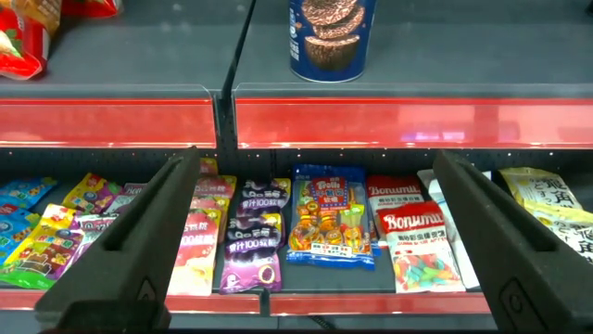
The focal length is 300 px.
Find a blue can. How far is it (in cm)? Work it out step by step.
Location: (330, 22)
Opposite edges: (290, 41), (368, 41)
Size in pixels = 368 − 290 = 78 px
Real size ≈ 6.7 cm
Depth = focal length × real size ÷ size in pixels = 300 × 6.7 ÷ 78 = 25.8 cm
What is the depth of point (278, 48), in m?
0.32
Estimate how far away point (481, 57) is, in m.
0.30
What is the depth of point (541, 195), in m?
0.66
